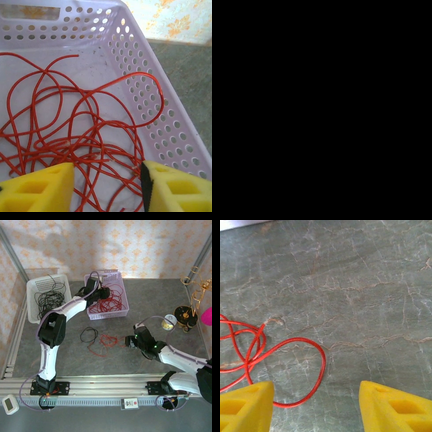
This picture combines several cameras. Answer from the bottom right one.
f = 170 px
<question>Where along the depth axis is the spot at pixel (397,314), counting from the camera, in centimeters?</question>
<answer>15.2</answer>
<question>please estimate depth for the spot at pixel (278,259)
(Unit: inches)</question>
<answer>7.8</answer>
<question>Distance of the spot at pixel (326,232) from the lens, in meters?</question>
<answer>0.192</answer>
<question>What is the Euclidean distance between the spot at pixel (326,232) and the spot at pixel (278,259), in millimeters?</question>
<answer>62</answer>
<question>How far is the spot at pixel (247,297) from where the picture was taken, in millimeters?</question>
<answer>195</answer>
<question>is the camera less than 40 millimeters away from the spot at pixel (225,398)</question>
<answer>No.</answer>
